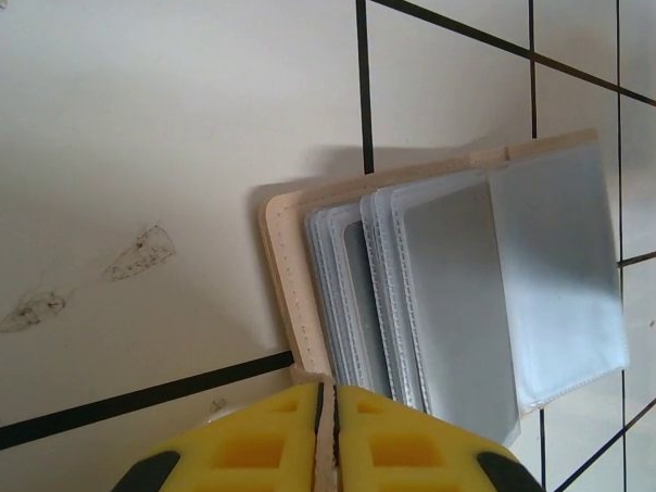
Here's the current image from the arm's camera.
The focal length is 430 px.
So how far away from us is the point at x=390, y=142 in this picture? Give it in centimetres. No need to be exact.
13 cm
Is the tan stitched cover seen at x=284, y=268 in excess of 22 cm from the lens? Yes or no?
no
depth from camera for the point at x=54, y=347
Give it in centimetres. No need to be exact.
8 cm
Pick the farther one: the point at x=184, y=78 or the point at x=381, y=66.
the point at x=381, y=66
distance from camera to the point at x=263, y=298? Give it in centimetres. No need to be exact.
10 cm
what depth is the point at x=470, y=210 at
Give it in centimetres. No need to be exact.
12 cm
